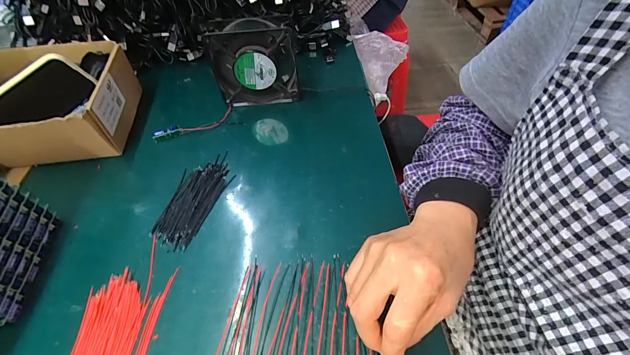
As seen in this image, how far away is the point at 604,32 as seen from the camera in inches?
7.17

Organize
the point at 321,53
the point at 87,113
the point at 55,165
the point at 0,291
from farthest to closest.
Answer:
the point at 321,53 → the point at 55,165 → the point at 87,113 → the point at 0,291

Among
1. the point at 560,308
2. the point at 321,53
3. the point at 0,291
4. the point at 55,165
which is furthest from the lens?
the point at 321,53

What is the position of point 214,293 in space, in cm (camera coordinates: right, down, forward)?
(-10.1, 11.7, 30.2)

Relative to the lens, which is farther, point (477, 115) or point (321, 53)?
point (321, 53)

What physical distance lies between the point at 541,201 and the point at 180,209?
355 millimetres

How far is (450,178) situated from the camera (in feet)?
0.992

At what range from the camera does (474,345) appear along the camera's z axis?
10.95 inches

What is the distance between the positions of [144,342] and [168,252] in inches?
3.46

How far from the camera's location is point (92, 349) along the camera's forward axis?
27.0 cm

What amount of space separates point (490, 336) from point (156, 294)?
0.321m

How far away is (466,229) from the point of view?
256 millimetres

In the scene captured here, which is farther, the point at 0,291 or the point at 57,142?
the point at 57,142

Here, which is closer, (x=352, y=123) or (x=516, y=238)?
(x=516, y=238)

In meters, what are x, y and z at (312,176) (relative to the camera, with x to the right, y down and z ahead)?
(-0.004, -0.001, 0.387)

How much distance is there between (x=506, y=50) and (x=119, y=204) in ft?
1.521

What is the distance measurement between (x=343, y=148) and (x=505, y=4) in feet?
6.532

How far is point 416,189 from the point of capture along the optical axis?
332 millimetres

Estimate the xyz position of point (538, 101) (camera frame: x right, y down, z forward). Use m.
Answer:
(0.171, -0.058, 0.227)

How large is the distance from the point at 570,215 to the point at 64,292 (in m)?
0.447

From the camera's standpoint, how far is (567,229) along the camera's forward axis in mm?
187

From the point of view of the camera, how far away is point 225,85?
451 mm

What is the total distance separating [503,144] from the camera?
0.342m
